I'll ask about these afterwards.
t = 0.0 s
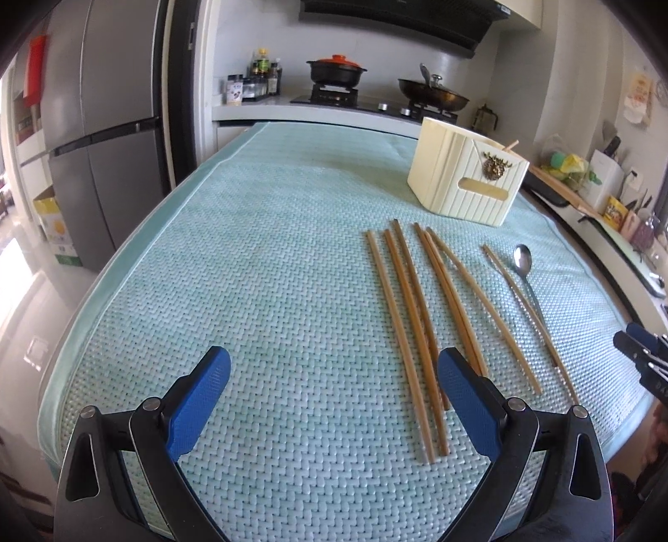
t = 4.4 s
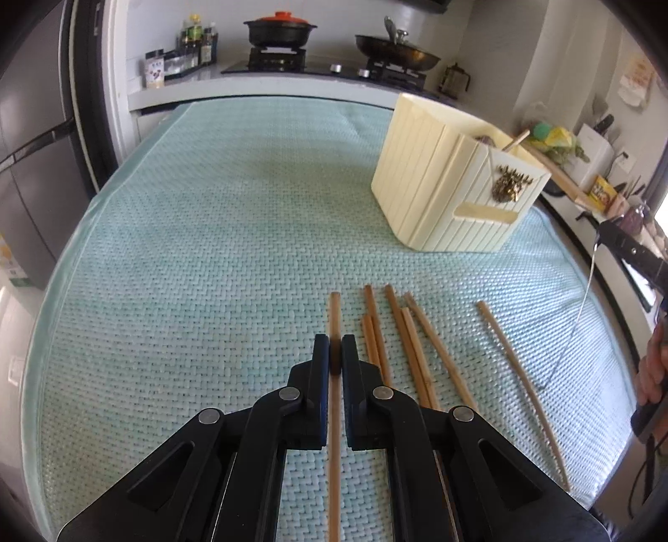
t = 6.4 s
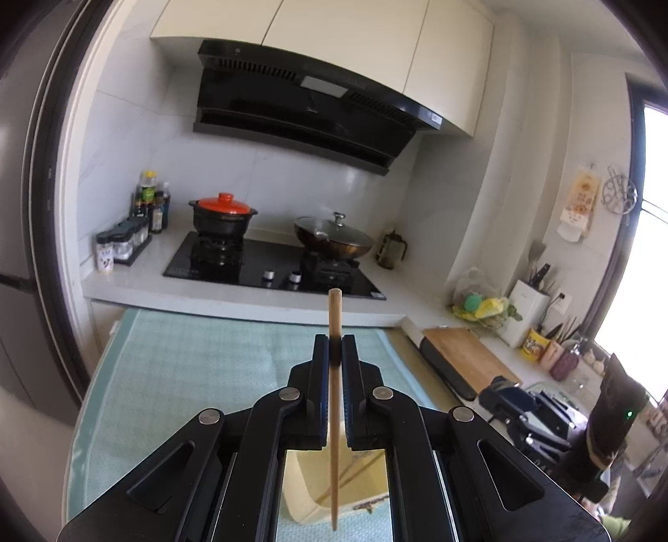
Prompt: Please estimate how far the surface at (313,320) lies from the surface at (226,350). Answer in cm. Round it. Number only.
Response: 27

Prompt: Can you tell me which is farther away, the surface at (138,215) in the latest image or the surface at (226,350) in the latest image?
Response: surface at (138,215) in the latest image

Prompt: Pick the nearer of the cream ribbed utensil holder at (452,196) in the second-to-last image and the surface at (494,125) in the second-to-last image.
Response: cream ribbed utensil holder at (452,196) in the second-to-last image

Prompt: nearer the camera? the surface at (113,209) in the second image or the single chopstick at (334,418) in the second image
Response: single chopstick at (334,418) in the second image

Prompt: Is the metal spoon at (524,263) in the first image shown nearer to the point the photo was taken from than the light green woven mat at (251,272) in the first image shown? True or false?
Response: False.

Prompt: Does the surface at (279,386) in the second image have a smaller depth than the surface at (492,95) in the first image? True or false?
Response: True.

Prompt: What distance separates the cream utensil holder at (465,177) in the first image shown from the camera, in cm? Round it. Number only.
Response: 31

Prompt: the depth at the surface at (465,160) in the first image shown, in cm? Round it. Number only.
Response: 29

